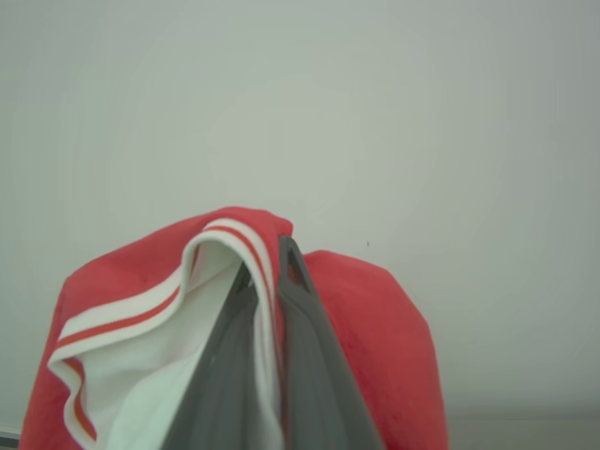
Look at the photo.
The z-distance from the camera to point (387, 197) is 518 mm.
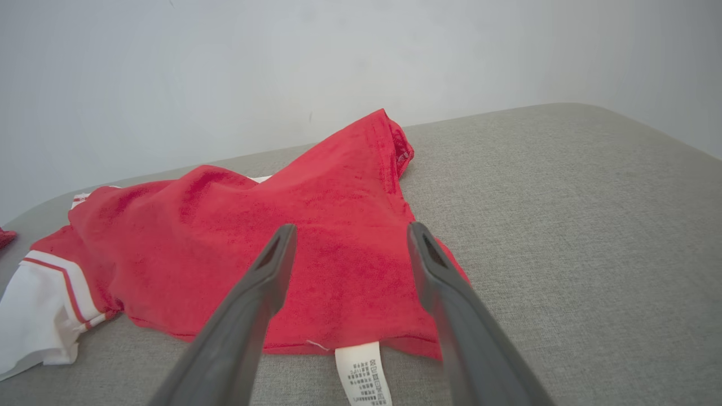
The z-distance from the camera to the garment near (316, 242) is 188 mm.
